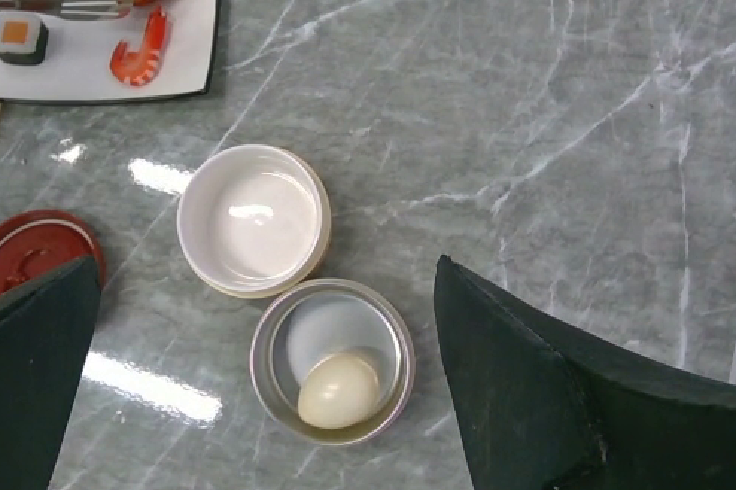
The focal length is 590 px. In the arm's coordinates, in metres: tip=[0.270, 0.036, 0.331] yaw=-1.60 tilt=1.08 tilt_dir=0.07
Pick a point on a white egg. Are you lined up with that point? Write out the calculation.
White egg: at (340, 387)
Going straight down, the gripper lands at: (352, 302)
Gap right in the picture ≈ -0.007 m
Gap up in the picture ≈ -0.059 m
Picture right, in the arm's axes = (cos(yaw), sin(yaw)) = (cos(-1.60), sin(-1.60)) = (-0.029, -1.000)
Picture up, in the arm's axes = (-sin(yaw), cos(yaw)) = (1.000, -0.029)
Move = gap right × picture right + gap up × picture up = -0.007 × (-0.029, -1.000) + (-0.059) × (1.000, -0.029) = (-0.059, 0.009) m
Goal = tip + move = (0.270, 0.036) + (-0.059, 0.009) = (0.211, 0.045) m
Distance to move = √((-0.059)² + 0.009²) = 0.060 m
Lined up (within 0.02 m)? 0.060 ≥ 0.02, so no
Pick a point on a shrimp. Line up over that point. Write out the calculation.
Shrimp: at (134, 69)
Going straight down, the gripper lands at: (352, 302)
Gap right in the picture ≈ -0.184 m
Gap up in the picture ≈ 0.198 m
Picture right, in the arm's axes = (cos(yaw), sin(yaw)) = (cos(-1.60), sin(-1.60)) = (-0.029, -1.000)
Picture up, in the arm's axes = (-sin(yaw), cos(yaw)) = (1.000, -0.029)
Move = gap right × picture right + gap up × picture up = -0.184 × (-0.029, -1.000) + 0.198 × (1.000, -0.029) = (0.203, 0.178) m
Goal = tip + move = (0.270, 0.036) + (0.203, 0.178) = (0.473, 0.214) m
Distance to move = √(0.203² + 0.178²) = 0.270 m
Lined up before the move (within 0.02 m)? 0.270 ≥ 0.02, so no
